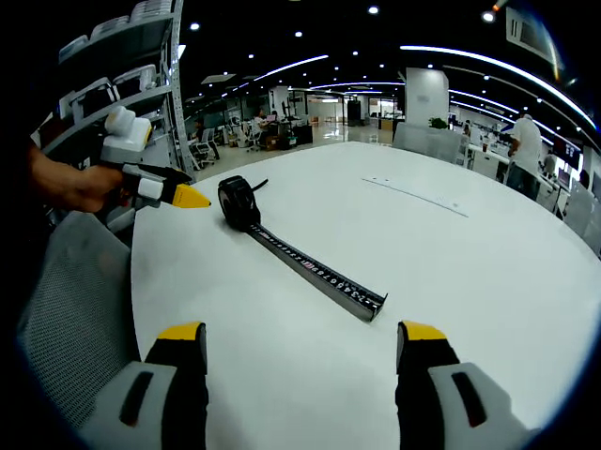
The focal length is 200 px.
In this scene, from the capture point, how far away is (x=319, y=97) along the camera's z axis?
518.5 centimetres

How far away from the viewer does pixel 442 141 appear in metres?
0.85

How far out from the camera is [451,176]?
1.823 ft

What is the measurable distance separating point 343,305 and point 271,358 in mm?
91

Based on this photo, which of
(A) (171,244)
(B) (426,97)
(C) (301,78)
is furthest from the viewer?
(C) (301,78)

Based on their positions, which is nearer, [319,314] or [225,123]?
[319,314]

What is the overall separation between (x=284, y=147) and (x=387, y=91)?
3915 mm

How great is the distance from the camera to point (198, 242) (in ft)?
1.02

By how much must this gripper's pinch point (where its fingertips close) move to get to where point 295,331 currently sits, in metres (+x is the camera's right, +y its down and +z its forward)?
(-0.013, 0.036, 0.051)

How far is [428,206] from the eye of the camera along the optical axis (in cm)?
37.3

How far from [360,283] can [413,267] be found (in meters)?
0.08

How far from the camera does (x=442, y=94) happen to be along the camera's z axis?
3.25 meters

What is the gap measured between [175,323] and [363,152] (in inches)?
35.01

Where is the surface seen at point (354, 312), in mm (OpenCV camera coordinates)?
(51, 84, 187)

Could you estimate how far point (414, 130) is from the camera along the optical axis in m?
0.99

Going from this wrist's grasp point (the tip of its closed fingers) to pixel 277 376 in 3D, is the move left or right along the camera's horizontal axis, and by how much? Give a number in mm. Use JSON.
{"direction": "left", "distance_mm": 27}

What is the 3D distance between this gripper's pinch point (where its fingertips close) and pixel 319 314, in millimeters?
71

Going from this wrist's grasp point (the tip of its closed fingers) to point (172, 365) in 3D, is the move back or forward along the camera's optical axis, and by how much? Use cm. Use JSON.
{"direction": "back", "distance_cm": 6.8}

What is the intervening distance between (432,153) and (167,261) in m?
1.26

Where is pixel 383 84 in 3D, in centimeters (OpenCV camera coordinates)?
(248.5, -461.5, 461.8)

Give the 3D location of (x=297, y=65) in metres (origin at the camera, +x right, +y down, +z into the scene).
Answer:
(-0.210, -4.744, 4.186)

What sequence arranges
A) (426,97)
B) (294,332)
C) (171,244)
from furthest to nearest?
(426,97), (171,244), (294,332)

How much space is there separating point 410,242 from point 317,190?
0.25m

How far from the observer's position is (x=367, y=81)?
471.8cm

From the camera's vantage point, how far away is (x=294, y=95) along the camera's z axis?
5093mm

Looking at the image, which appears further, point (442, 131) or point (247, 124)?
point (247, 124)

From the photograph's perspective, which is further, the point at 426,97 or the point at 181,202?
the point at 426,97
